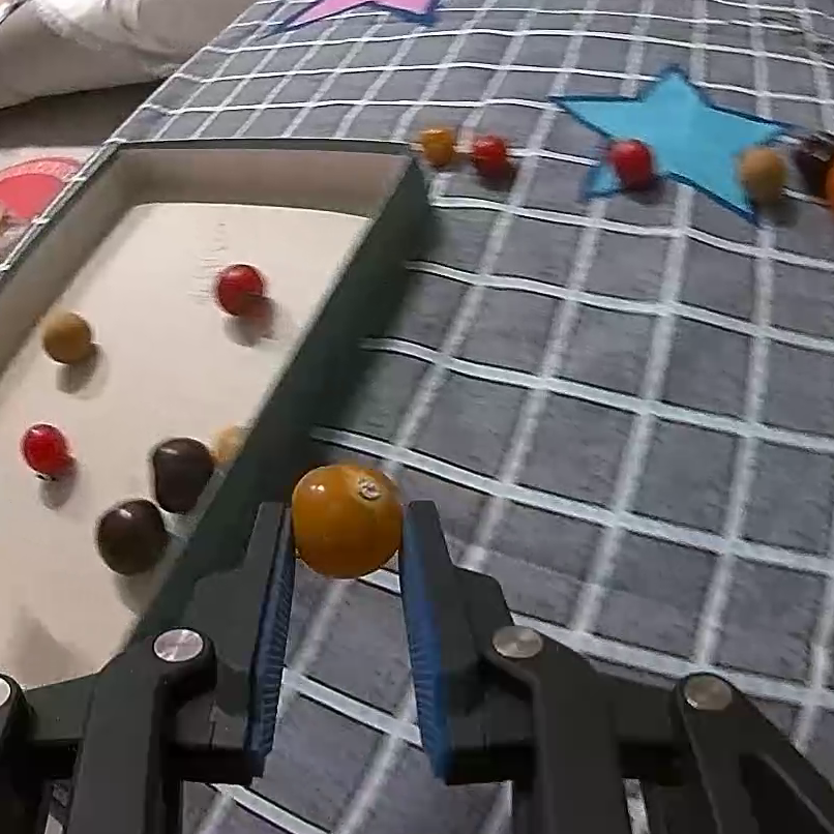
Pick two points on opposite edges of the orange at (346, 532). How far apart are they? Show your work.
Real size ≈ 2.2 cm
Edge pixels: (346, 464), (346, 577)
Size in the image = 577 − 464 = 113 px
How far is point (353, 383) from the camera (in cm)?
24.6
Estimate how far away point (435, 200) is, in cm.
29.3
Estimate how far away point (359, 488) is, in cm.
12.0
